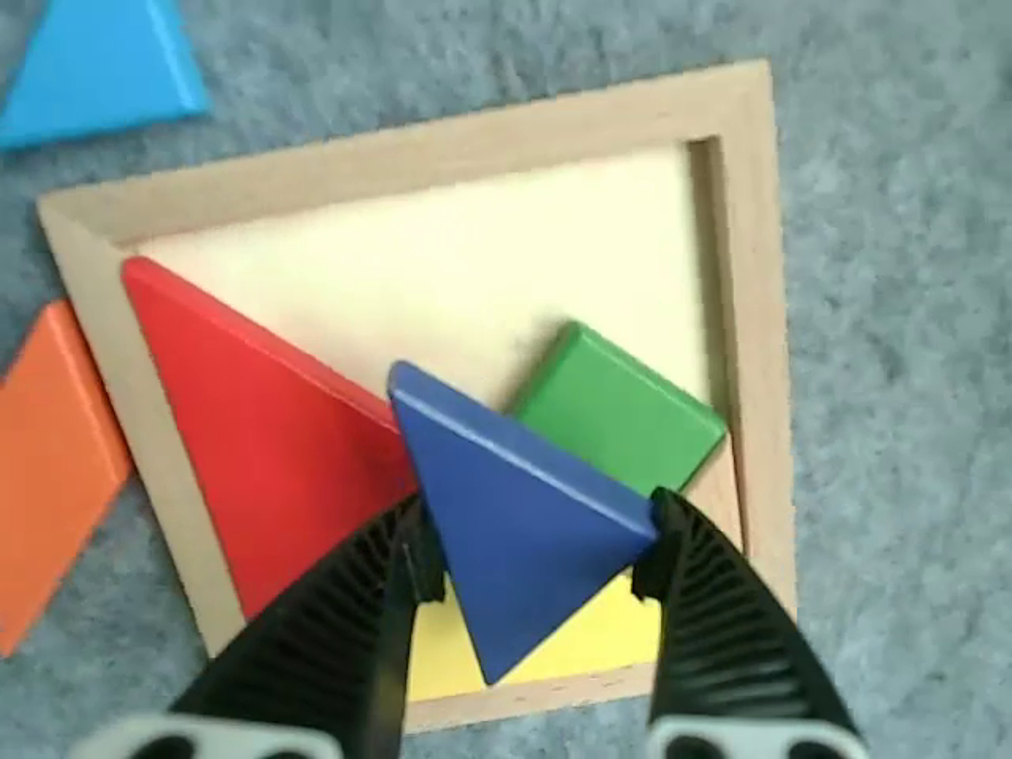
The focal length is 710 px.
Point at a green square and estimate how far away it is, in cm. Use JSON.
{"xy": [625, 421], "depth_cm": 13.3}
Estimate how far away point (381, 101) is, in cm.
12.0
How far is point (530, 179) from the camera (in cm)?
12.4
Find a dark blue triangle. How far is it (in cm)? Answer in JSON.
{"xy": [524, 508], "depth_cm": 10.5}
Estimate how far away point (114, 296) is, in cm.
12.0
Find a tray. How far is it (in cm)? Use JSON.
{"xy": [427, 152], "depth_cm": 11.6}
